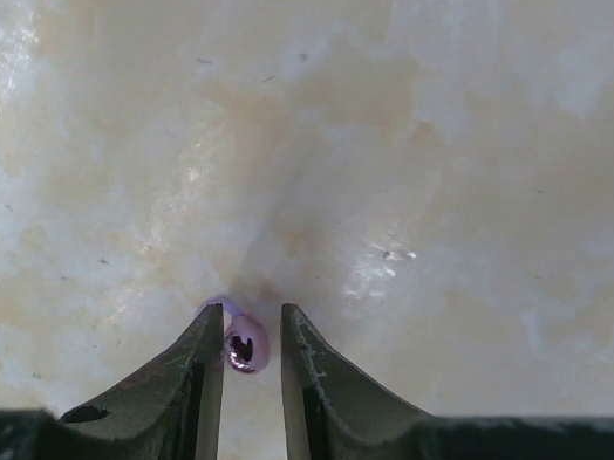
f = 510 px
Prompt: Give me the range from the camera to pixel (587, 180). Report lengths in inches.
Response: Around 6.5 in

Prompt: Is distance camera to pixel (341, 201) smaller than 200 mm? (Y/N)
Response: Y

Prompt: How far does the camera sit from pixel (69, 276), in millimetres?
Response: Around 164 mm

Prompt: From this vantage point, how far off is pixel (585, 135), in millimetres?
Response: Around 161 mm

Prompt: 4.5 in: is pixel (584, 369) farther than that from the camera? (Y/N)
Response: Y

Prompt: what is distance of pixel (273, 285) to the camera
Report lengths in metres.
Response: Around 0.167 m

